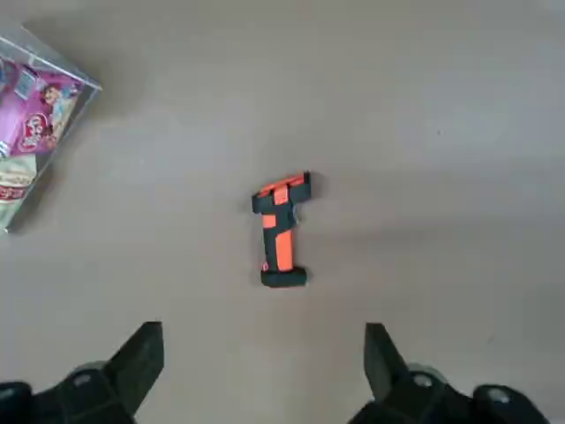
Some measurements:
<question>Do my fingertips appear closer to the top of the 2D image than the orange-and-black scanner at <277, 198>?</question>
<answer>Nope.</answer>
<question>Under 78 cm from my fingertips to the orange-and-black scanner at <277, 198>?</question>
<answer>Yep.</answer>
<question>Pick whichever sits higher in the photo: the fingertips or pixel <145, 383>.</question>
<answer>The fingertips.</answer>
